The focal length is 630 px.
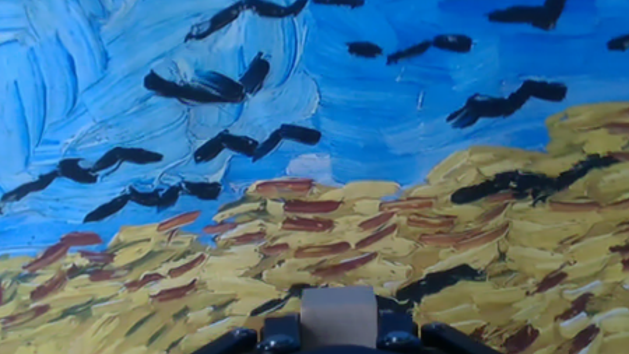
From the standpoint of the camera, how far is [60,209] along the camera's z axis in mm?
376

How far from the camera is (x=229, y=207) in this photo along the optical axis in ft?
1.22

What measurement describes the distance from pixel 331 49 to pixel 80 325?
0.719 ft

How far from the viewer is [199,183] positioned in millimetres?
371

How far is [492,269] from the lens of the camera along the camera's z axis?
1.227 ft

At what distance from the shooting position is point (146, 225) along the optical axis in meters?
0.38

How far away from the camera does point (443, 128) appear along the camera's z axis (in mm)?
362

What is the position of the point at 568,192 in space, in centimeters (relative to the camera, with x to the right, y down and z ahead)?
(14.9, 0.9, 36.6)

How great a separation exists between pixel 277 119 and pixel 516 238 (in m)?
0.16

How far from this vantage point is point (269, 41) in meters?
0.36

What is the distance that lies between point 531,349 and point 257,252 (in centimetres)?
17.5

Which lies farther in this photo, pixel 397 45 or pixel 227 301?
pixel 227 301

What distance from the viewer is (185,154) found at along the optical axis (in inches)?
14.53

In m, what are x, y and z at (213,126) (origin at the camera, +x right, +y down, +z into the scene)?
(-0.058, -0.029, 0.366)

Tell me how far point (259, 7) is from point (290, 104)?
0.06 m

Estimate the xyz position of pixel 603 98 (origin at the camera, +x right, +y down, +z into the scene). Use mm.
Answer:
(167, -45, 357)

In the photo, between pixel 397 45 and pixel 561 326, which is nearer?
pixel 397 45

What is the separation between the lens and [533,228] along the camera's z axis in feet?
1.21

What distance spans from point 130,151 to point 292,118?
0.10 metres

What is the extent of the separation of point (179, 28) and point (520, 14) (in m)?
0.19
